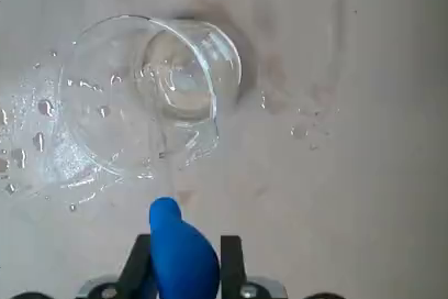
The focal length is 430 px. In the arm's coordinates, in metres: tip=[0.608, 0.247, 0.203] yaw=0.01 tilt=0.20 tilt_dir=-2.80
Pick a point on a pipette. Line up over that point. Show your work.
Pipette: pixel (183, 267)
Going straight down, the gripper lands at: (190, 255)
Offset right in the image: about 0.003 m
Offset up in the image: about 0.006 m, after correcting for the viewing angle (in raw pixels, the point is below the landing spot)
Image right, in the arm's axes = (cos(yaw), sin(yaw)) = (cos(0.01), sin(0.01)) = (1.000, 0.010)
Image up, in the arm's axes = (-sin(yaw), cos(yaw)) = (-0.010, 1.000)
Move = offset right * image right + offset up * image up = 0.003 * (1.000, 0.010) + 0.006 * (-0.010, 1.000) = (0.003, 0.006) m
New position = tip + move = (0.608, 0.247) + (0.003, 0.006) = (0.611, 0.253) m
Length of the move = sqrt(0.003^2 + 0.006^2) = 0.007 m
Lined up to begin with (within 0.02 m)? 0.007 < 0.02, so yes
